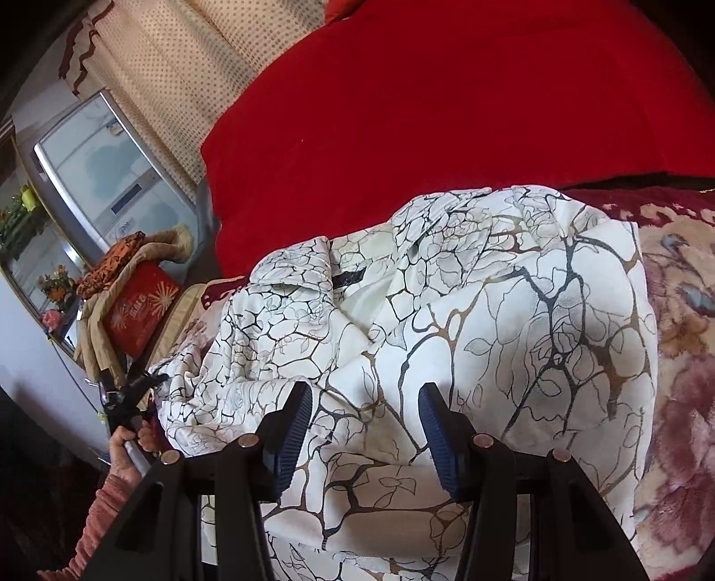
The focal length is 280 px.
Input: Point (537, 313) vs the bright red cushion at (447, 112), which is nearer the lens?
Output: point (537, 313)
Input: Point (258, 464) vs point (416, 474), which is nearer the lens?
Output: point (258, 464)
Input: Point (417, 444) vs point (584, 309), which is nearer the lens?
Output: point (584, 309)
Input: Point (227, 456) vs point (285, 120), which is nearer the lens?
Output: point (227, 456)
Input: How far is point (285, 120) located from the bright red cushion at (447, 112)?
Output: 0.373 meters
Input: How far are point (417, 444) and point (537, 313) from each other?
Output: 0.089 meters
